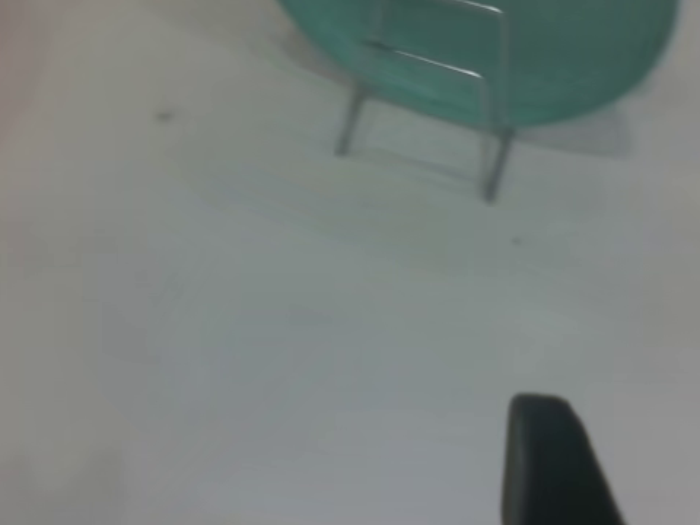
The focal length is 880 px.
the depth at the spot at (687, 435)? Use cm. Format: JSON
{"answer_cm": 42.1}
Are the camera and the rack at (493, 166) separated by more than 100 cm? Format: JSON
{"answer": false}
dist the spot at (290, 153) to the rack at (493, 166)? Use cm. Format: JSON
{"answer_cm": 11.0}
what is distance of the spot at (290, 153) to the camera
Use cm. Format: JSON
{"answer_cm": 48.6}
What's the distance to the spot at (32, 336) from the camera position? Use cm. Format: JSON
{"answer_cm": 45.2}
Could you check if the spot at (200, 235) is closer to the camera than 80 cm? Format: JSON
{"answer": true}
